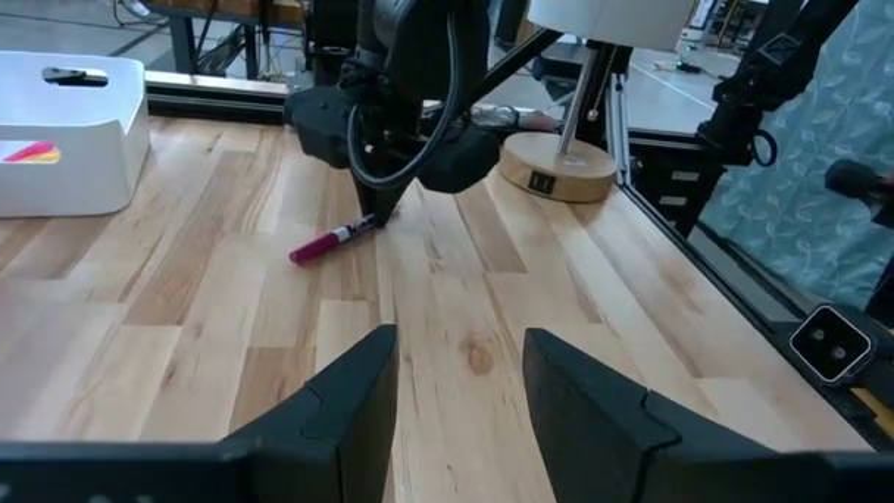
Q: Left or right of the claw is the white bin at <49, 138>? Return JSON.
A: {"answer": "left"}
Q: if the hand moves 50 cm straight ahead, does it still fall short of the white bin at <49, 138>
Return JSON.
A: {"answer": false}
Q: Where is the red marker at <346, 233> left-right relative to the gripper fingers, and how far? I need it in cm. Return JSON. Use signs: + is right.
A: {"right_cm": -8.1}
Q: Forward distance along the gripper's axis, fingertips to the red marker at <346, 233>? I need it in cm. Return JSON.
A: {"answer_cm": 30.5}
